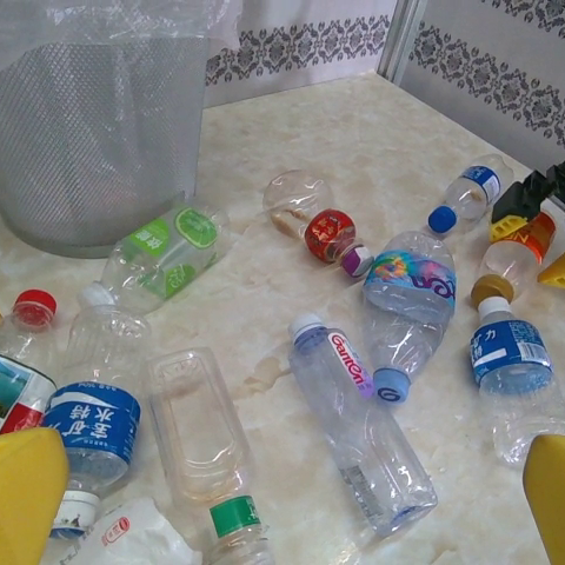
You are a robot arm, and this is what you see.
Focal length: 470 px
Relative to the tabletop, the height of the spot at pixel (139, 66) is 0.195 m.
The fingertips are 0.269 m off the tabletop.
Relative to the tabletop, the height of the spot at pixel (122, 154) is 0.121 m.
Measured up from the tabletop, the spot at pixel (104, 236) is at 0.027 m.
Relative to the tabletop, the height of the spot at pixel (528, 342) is 0.061 m.
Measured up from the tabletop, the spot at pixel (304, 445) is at 0.000 m.
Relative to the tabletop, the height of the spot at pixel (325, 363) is 0.045 m.
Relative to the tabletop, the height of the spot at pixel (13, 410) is 0.038 m.
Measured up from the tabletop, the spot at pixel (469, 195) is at 0.044 m.
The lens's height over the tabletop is 0.361 m.
